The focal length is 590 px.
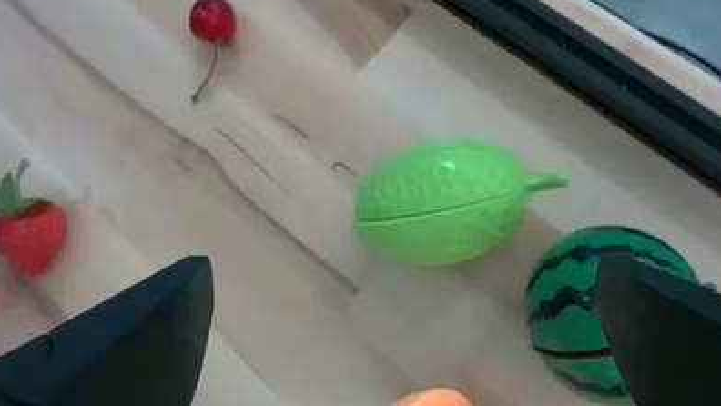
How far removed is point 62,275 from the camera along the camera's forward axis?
0.947 ft

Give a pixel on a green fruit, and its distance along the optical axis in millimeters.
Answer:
(450,201), 219 millimeters

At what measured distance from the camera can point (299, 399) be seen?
10.09 inches

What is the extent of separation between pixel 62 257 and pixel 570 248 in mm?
235

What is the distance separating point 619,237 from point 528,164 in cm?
6.6

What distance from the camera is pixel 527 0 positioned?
0.846 feet

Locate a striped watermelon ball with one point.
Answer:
(588, 312)

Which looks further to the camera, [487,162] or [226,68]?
[226,68]

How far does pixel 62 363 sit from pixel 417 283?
0.657 ft

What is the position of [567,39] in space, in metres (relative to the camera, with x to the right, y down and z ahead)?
(0.089, -0.071, 0.252)

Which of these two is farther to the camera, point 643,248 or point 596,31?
point 596,31

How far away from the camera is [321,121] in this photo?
11.07 inches

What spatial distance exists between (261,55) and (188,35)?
0.04m

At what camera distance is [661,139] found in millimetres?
240

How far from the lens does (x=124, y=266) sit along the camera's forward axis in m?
0.28

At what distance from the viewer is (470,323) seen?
0.819 ft

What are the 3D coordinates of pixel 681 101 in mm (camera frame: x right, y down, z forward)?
(130, -41, 237)

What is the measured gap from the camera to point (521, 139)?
0.859 feet
